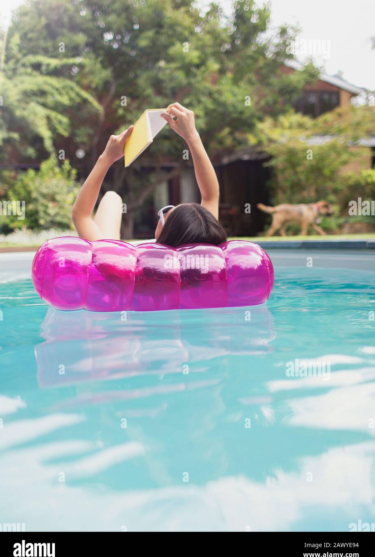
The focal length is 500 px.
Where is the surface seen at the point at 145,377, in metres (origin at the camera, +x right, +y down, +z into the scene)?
(-0.19, 0.46, 2.30)

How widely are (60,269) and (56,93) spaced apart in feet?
40.7

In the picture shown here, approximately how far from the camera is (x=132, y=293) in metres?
3.43

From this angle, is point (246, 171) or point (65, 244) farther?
point (246, 171)

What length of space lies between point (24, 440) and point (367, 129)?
1700 cm

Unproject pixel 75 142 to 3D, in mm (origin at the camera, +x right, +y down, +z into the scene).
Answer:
(-3869, -4695, 17161)

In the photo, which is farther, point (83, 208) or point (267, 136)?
point (267, 136)

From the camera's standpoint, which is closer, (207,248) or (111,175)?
(207,248)

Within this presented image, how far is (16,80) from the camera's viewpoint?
1354 centimetres

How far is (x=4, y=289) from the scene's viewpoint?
5.84 meters

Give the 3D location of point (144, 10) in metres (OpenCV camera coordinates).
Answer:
(-1.32, -8.21, 15.26)

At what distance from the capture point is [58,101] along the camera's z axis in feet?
47.7

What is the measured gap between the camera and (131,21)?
1594 centimetres

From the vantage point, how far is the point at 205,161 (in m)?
3.71

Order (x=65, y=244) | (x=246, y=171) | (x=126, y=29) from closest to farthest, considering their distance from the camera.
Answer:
(x=65, y=244), (x=126, y=29), (x=246, y=171)

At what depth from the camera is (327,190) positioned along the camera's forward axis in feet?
55.0

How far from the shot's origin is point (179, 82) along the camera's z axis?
50.0ft

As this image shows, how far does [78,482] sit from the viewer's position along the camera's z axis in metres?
1.38

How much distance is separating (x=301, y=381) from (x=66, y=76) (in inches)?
613

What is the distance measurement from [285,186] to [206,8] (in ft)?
20.8

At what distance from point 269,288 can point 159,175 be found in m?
15.4

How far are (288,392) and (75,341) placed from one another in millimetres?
1503

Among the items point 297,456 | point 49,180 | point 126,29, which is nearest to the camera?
point 297,456
